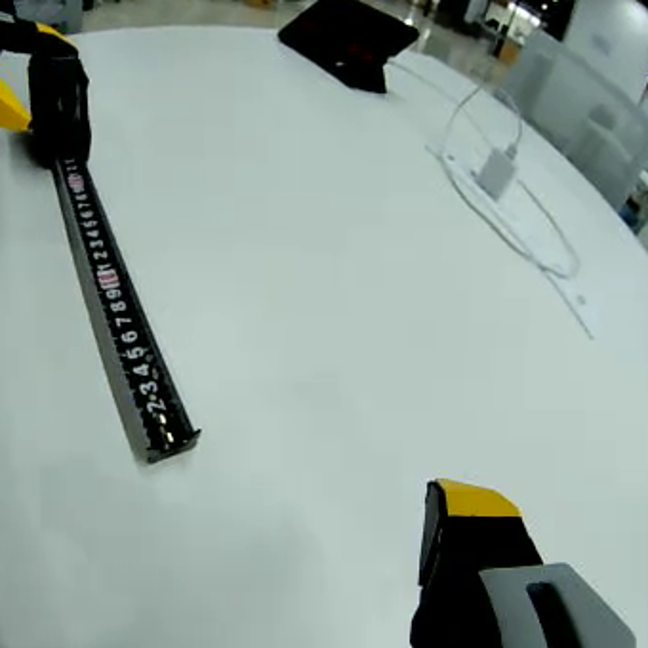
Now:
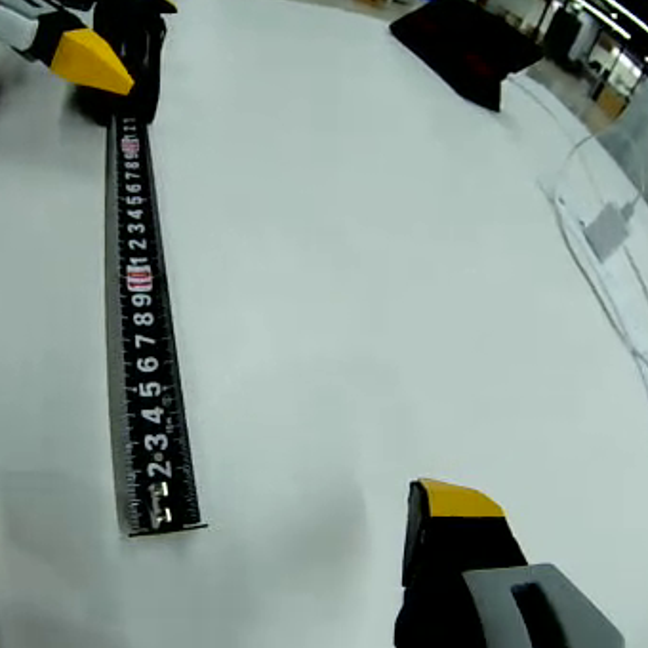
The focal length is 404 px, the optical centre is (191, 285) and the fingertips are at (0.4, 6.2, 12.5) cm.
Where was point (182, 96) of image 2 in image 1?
[108, 135]
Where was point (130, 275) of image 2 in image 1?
[101, 278]
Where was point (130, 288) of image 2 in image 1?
[103, 287]
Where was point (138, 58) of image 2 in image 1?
[69, 107]
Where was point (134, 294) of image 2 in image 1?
[107, 290]
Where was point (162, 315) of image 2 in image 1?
[132, 301]
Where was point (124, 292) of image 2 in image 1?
[100, 292]
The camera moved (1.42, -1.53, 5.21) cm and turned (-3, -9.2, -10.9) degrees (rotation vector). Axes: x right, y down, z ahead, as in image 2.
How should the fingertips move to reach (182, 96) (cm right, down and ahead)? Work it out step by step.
Match in image 1: (108, 135)
Lens distortion: too large to triangulate
Estimated depth ≈ 28.2 cm
Right of the camera ≈ -0.7 cm
Down from the camera ≈ -14.3 cm
Offset = (right, down, depth) − fingertips = (-0.7, -14.3, 28.2) − (0.4, 6.2, 12.5) = (-1.1, -20.5, 15.7) cm
Between the fingers? no
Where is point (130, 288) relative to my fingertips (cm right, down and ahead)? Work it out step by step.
Match in image 1: (103, 287)
Lens distortion: small
Corrected for the turn = (103, 287) rotated by (3, 9.2, 10.9) degrees = (172, 256)
Shift in x = 172 − 130 = 42 px
Pixels from centre = 172 − 191 = -19 px
Depth = (focal length × move right − pixels from centre × move ahead) / shift = (404 × 1.42 − (-19) × 5.21) / 42 = (573.68 − (-98.99)) / 42 = 672.67 / 42 = 16.0 cm
Right of the camera = (x − centre x) × depth / focal length = (130 − 191) × 16.0 / 404 = -2.4 cm
Down from the camera = (y − centre y) × depth / focal length = (288 − 285) × 16.0 / 404 = 0.1 cm
Offset = (right, down, depth) − fingertips = (-2.4, 0.1, 16.0) − (0.4, 6.2, 12.5) = (-2.8, -6.1, 3.5) cm
Between the fingers? no
